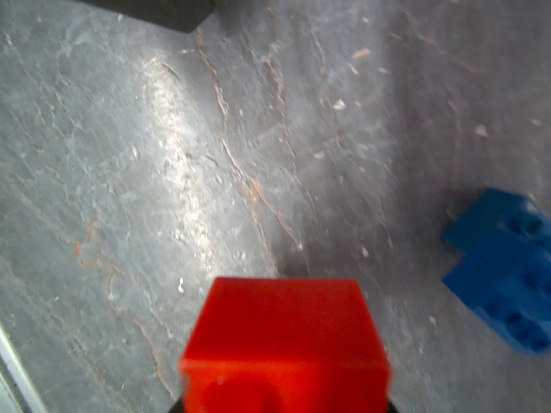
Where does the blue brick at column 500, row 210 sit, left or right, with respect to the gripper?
right
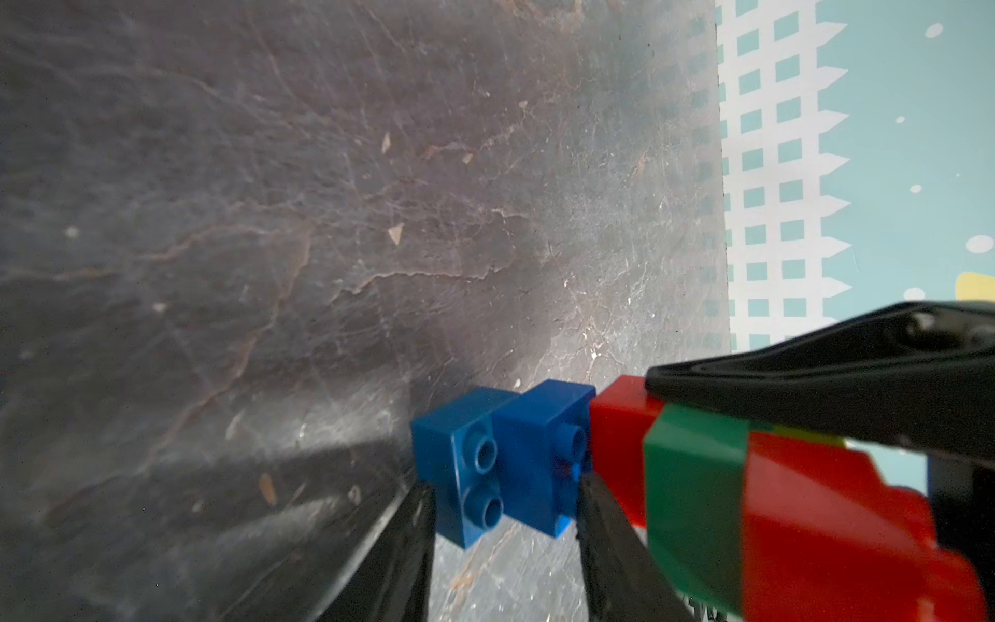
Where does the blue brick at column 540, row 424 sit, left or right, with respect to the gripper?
right
